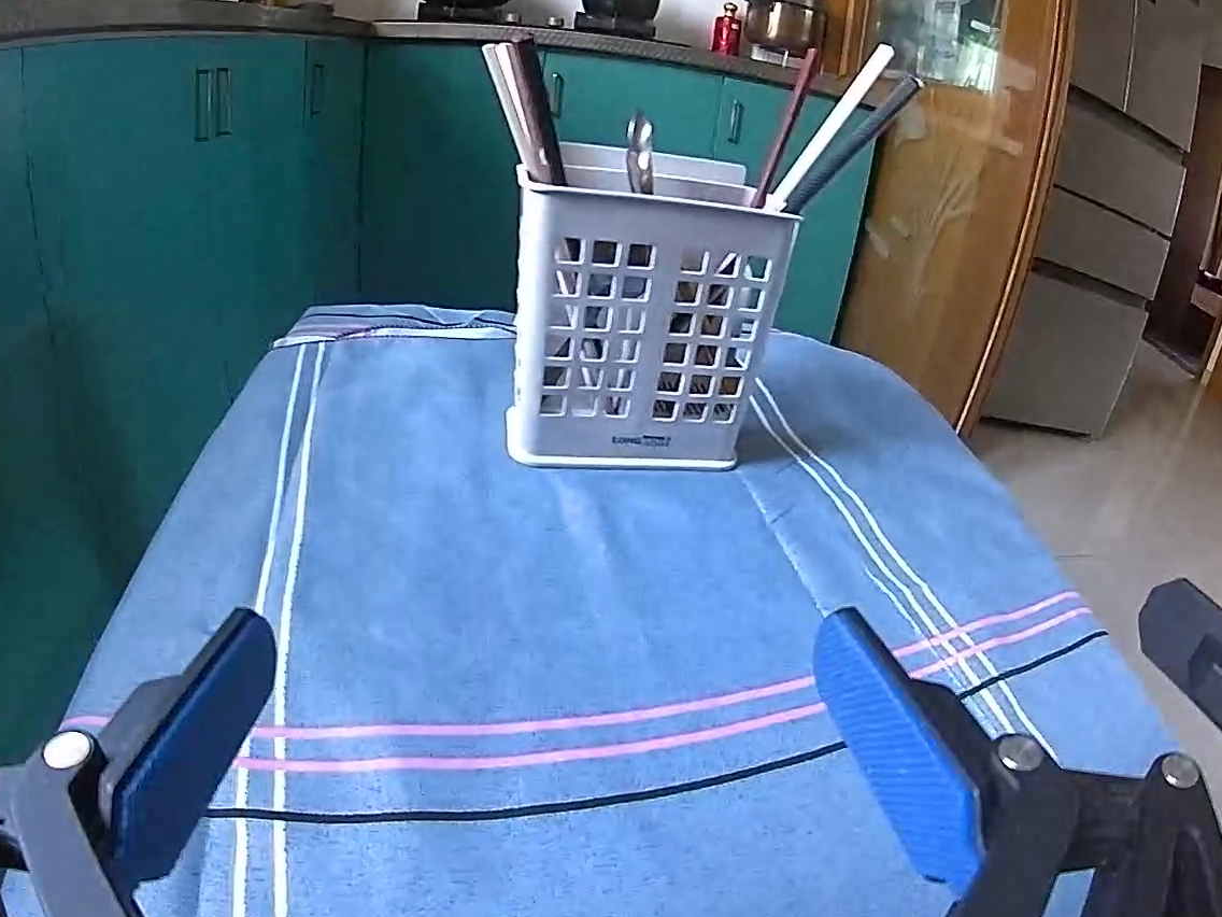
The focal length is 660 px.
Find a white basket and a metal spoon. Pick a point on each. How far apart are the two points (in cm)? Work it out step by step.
White basket: pixel (647, 301), depth ≈ 32.7 cm
Metal spoon: pixel (640, 136), depth ≈ 31.8 cm
Gap across the image ≈ 8.8 cm
Depth gap = 32.7 − 31.8 = 0.9 cm
Total distance = √(gap across the image² + depth gap²) = √(8.8² + 0.9²) = 8.8 cm
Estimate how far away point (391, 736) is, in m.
0.216
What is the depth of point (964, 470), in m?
0.406
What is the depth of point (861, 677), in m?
0.093
